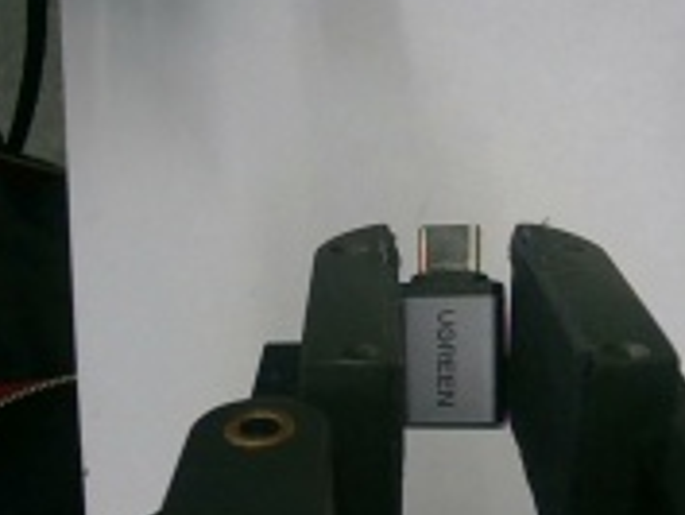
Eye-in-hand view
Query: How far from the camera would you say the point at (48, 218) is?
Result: 374 millimetres
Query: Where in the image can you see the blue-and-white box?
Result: not found
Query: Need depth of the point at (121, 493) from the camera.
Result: 272 millimetres
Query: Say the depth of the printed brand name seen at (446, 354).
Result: 94 millimetres
